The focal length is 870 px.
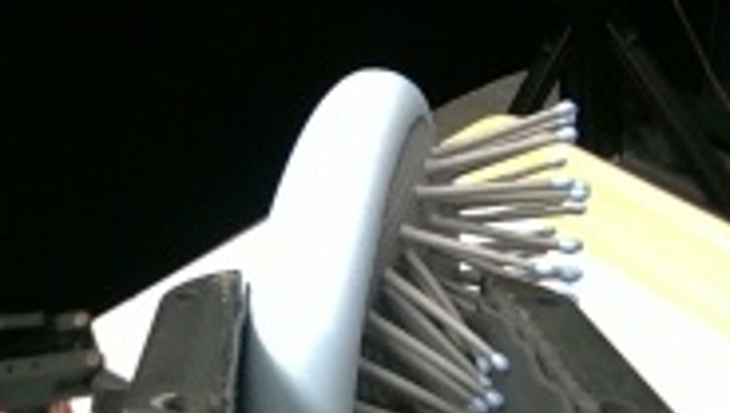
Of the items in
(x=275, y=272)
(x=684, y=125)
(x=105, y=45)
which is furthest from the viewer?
(x=684, y=125)

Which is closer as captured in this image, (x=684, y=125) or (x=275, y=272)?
(x=275, y=272)

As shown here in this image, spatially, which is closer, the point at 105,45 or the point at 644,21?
the point at 105,45

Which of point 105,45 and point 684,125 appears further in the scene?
point 684,125

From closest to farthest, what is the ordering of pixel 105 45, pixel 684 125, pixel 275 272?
pixel 275 272 < pixel 105 45 < pixel 684 125

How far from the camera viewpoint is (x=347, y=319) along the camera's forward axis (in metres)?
0.090

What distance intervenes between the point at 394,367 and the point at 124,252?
123.0 centimetres

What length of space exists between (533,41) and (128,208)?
783 millimetres

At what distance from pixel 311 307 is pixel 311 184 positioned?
14 millimetres

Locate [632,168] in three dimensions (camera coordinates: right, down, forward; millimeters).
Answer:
(463, -62, 1580)

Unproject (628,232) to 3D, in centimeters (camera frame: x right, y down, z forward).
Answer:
(17.4, 1.9, 60.0)

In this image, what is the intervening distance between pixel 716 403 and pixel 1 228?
970 millimetres

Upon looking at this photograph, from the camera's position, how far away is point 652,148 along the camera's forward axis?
5.161 ft

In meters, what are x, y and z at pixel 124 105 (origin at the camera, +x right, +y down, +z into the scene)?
(-0.335, -0.140, 1.186)

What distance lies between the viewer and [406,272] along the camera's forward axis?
119 millimetres

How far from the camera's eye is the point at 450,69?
4.954 ft

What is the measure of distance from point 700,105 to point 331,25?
2.129 ft

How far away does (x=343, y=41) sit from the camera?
4.451 feet

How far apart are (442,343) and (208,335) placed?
0.033 meters

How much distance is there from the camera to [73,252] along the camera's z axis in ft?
4.031

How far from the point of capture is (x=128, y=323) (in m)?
0.592

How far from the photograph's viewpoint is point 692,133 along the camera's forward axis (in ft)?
4.915

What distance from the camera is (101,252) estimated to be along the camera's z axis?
1256 millimetres
